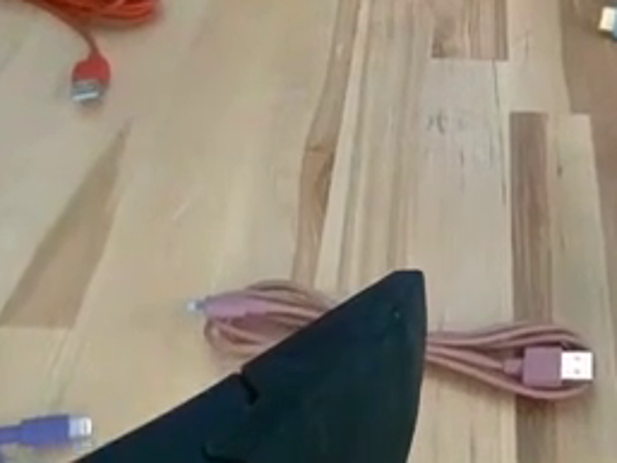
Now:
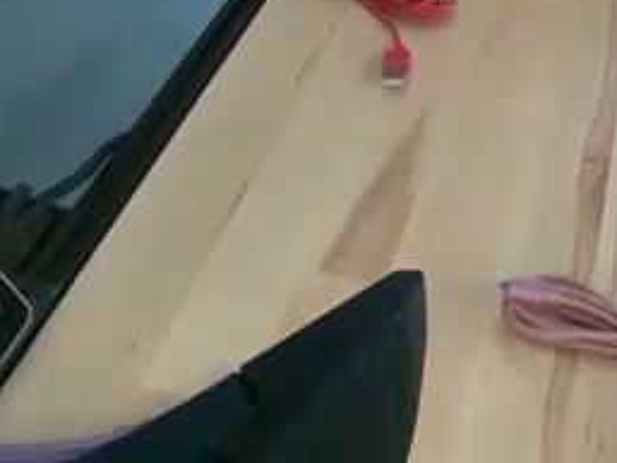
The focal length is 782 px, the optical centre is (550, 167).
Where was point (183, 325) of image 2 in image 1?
out of view
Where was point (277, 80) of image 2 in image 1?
out of view
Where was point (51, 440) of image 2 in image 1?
out of view
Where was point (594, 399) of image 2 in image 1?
hidden
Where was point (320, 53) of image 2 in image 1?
[0, 75]
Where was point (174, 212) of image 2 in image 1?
out of view
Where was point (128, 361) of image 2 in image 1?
out of view
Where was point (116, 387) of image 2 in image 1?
out of view
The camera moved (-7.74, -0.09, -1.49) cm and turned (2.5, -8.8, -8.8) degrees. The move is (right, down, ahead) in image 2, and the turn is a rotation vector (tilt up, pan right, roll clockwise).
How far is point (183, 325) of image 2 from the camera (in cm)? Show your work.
Match in image 1: out of view, so can't triangulate
Depth by eye ≈ 33.3 cm
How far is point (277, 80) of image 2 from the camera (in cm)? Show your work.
Match in image 1: out of view, so can't triangulate
Depth by eye ≈ 43.7 cm
